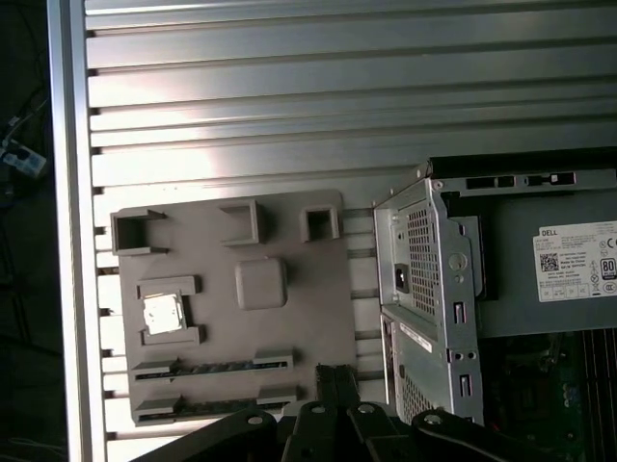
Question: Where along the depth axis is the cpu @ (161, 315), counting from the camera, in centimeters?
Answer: The depth is 34.7 centimeters.

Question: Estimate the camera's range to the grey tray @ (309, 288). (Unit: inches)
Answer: The camera is 14.3 inches from the grey tray @ (309, 288).

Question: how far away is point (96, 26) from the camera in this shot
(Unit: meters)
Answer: Approximately 0.376 meters.

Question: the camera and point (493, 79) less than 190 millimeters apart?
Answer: Nope.

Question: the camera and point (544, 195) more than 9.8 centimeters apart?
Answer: Yep.

